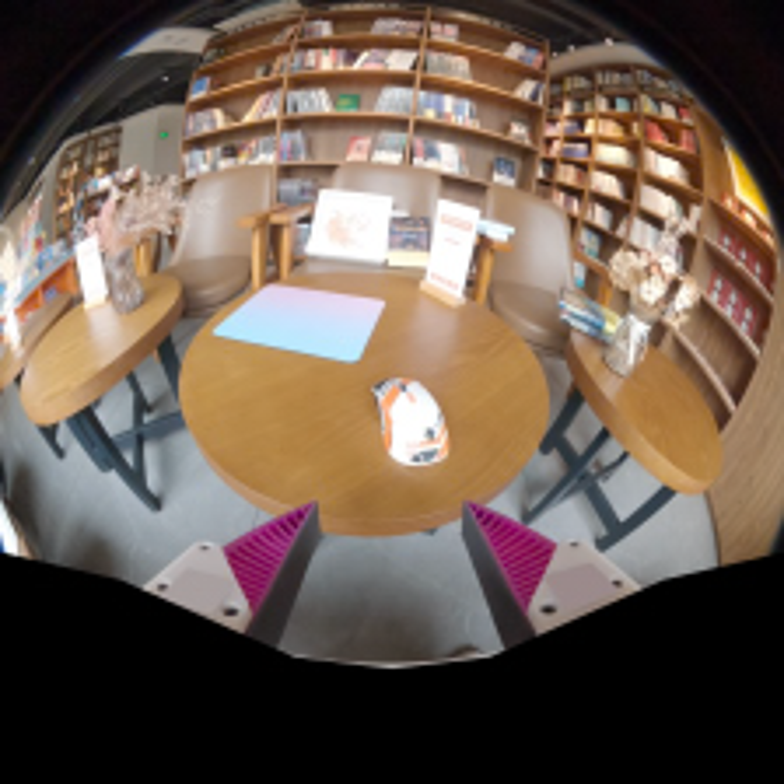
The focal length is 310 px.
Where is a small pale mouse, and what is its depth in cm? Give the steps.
Pixel: (414, 432)
Edges: (384, 427), (442, 414)
Apparent size = √((442 − 384)² + (427 − 414)²) = 59 px
True size ≈ 6.3 cm
Depth = focal length × true size ÷ apparent size = 310 × 6.3 ÷ 59 = 33.1 cm
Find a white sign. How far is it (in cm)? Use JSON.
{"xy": [449, 250], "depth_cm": 57.3}
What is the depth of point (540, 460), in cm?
103.1
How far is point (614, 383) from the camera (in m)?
0.505
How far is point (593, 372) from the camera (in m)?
0.519
